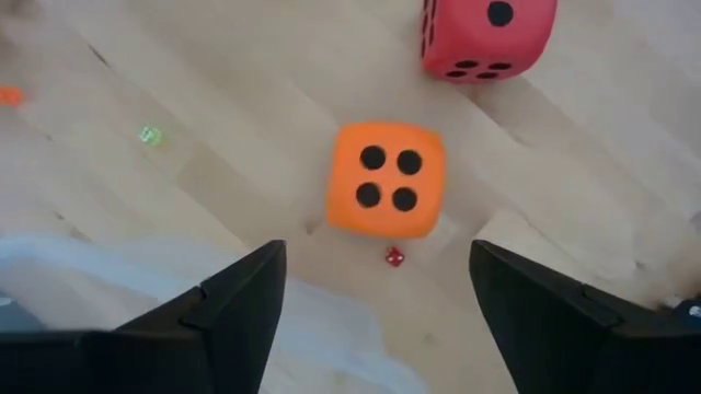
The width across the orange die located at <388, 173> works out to 7.8 cm.
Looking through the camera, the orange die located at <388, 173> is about 24.6 cm away.
